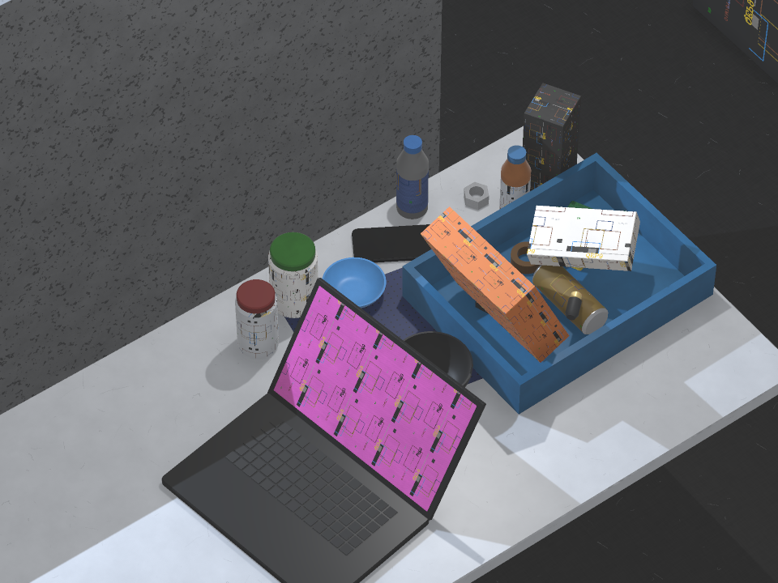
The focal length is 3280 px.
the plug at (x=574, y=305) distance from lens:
5.17 meters
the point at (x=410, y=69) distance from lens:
5.73 meters
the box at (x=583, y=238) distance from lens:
5.21 meters
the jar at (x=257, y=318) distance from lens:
5.11 meters
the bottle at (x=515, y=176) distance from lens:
5.30 meters
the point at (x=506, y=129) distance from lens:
6.48 meters
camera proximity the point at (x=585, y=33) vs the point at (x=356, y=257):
the point at (x=356, y=257)
